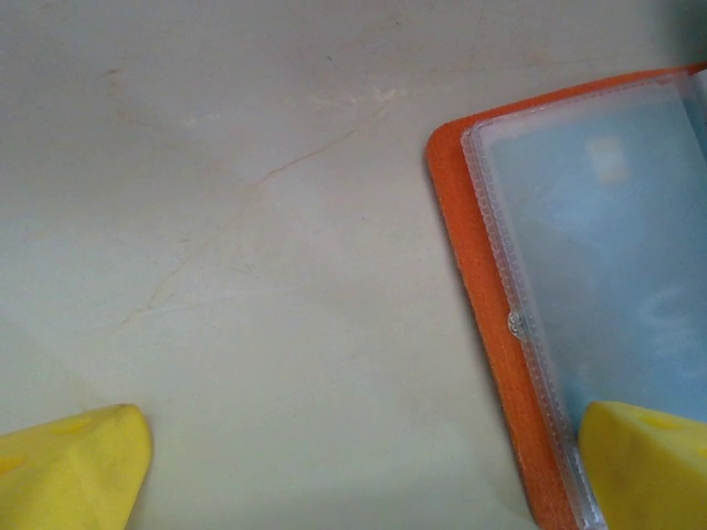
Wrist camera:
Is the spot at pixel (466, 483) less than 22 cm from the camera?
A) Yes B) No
A)
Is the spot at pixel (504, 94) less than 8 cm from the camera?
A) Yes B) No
B)
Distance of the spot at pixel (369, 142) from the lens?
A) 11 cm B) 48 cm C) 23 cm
A)
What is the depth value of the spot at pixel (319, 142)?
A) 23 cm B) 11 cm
B)
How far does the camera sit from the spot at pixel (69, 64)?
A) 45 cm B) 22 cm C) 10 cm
C)
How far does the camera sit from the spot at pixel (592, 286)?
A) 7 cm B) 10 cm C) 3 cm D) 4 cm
B)
